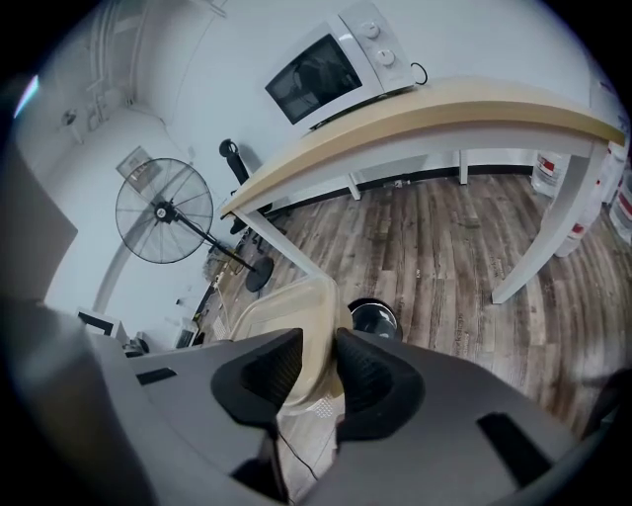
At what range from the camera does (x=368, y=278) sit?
35.74 inches

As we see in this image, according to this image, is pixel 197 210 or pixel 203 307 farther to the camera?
pixel 203 307

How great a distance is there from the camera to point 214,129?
1.259 m

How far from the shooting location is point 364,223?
119.3 cm

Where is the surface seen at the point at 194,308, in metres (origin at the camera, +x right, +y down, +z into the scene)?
(-1.980, 0.840, 1.901)

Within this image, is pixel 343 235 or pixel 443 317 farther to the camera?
pixel 343 235

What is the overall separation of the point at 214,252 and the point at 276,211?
1.116m

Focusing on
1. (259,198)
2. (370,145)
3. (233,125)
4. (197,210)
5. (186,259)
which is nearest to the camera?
(370,145)

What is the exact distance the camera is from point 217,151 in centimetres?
151.7

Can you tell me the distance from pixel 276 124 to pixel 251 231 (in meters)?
1.808

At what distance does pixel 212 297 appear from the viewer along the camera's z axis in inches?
79.34

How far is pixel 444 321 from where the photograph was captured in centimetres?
55.7

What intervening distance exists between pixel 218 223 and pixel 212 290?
41.87 inches

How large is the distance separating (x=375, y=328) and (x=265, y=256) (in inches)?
58.39

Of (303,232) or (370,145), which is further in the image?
(303,232)

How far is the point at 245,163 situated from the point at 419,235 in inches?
80.01

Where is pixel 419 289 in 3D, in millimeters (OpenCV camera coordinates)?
(529, 178, 709)

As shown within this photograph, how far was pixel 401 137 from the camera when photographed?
156 mm

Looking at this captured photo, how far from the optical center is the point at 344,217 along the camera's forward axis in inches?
54.37

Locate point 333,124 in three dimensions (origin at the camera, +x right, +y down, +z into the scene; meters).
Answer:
(0.036, -0.350, 0.326)

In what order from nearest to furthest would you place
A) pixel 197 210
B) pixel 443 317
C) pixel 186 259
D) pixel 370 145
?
pixel 370 145 < pixel 443 317 < pixel 197 210 < pixel 186 259

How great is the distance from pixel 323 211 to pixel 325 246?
0.532 metres

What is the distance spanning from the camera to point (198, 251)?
6.407 feet
